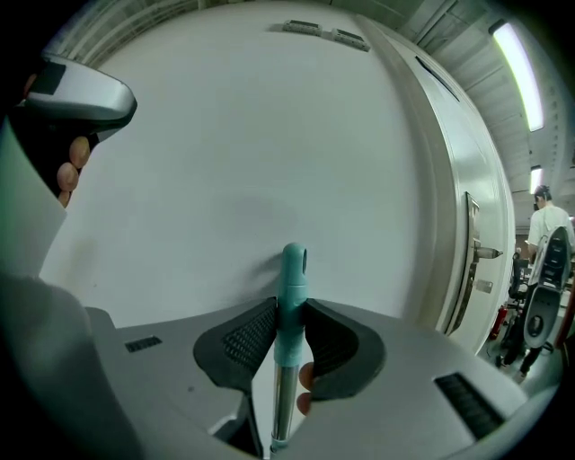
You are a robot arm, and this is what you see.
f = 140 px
Prompt: When you look at this photo, can you tell me which of the two, the point at (241,313) or the plain white wall located at (207,162), is positioned farther away from the camera that took it?
Response: The plain white wall located at (207,162)

Prompt: When you look at this photo, can you tell me which of the two, the point at (381,218) or the teal plastic cap located at (292,269), is positioned farther away from the camera that took it?
Response: The point at (381,218)

Prompt: When you look at this photo, can you tell me which of the two, the point at (383,213) or the point at (181,252), is positioned farther away from the camera that took it?
Response: The point at (383,213)

Prompt: What's the 3D distance the teal plastic cap located at (292,269) to the plain white wall located at (207,162)? A rough figure will do. Spell it out.
Response: Twelve centimetres

